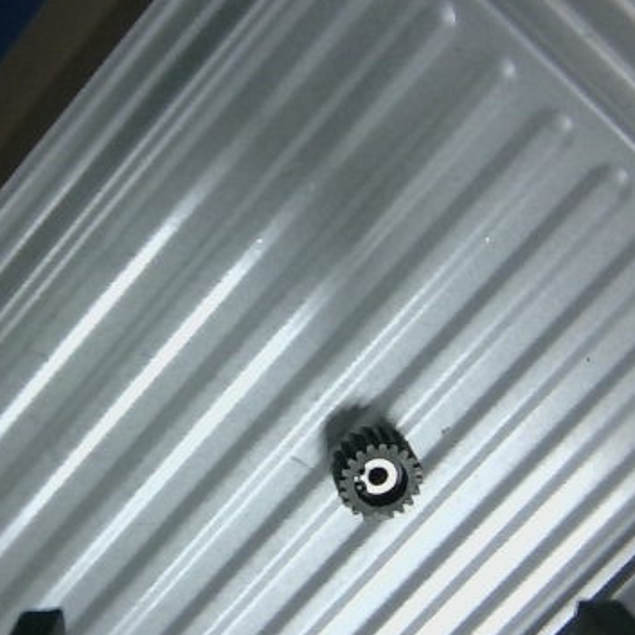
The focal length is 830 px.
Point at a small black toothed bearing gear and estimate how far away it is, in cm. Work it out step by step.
Pixel: (376, 463)
Endpoints: (350, 432), (400, 512)
Size in pixels = sqrt((400 - 350)^2 + (512 - 432)^2) = 94 px
Real size: about 2.3 cm
Depth = focal length * real size / size in pixels = 830 * 2.3 / 94 = 20.3 cm
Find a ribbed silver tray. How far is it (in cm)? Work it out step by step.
Pixel: (400, 166)
Endpoints: (20, 171), (567, 615)
Size in pixels = sqrt((567 - 20)^2 + (615 - 171)^2) = 705 px
Real size: about 18.6 cm
Depth = focal length * real size / size in pixels = 830 * 18.6 / 705 = 21.9 cm
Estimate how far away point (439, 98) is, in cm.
19.9
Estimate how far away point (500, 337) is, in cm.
21.2
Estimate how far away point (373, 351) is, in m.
0.212
